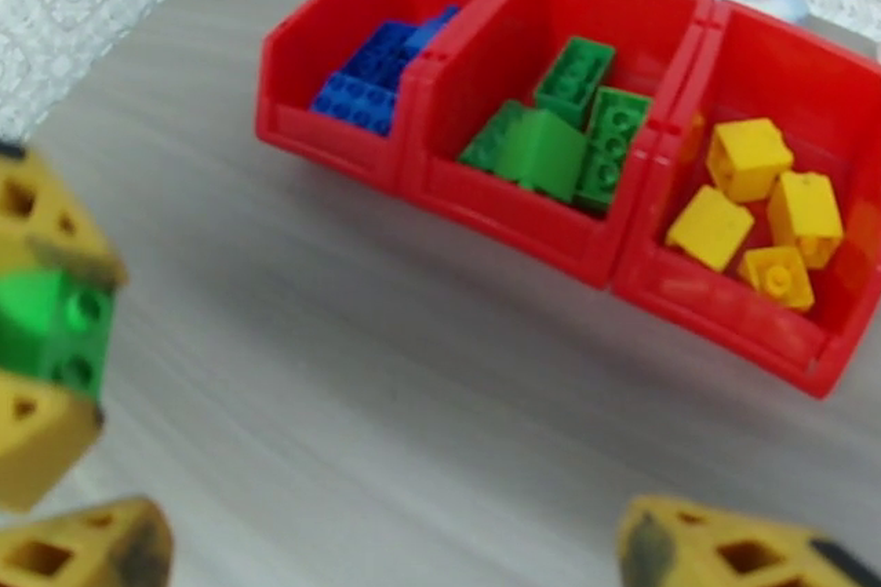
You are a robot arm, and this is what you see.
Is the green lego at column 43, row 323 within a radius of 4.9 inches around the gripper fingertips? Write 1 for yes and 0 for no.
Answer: 1
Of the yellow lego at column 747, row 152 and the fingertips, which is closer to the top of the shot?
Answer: The yellow lego at column 747, row 152 is nearer the top of the shot than the fingertips.
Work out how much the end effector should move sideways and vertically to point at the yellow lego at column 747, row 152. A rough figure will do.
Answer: 7 inches right, 0 inches up.
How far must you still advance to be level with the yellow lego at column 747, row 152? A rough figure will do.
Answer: Approx. 8 inches.
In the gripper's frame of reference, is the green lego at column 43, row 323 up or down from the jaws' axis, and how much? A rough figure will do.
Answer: 1 inch up.
